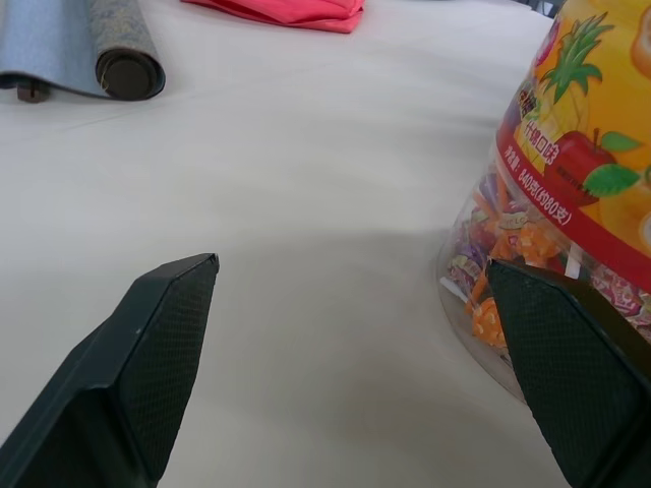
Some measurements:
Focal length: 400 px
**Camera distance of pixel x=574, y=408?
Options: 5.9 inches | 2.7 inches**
2.7 inches

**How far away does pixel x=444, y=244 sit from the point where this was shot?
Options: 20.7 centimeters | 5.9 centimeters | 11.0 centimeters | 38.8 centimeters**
20.7 centimeters

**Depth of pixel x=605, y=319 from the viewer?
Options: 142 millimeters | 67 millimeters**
67 millimeters

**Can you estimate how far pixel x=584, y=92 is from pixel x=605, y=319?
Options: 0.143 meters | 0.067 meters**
0.067 meters

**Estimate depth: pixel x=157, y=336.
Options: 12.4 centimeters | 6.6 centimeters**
6.6 centimeters

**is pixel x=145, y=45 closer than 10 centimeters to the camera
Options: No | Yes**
No

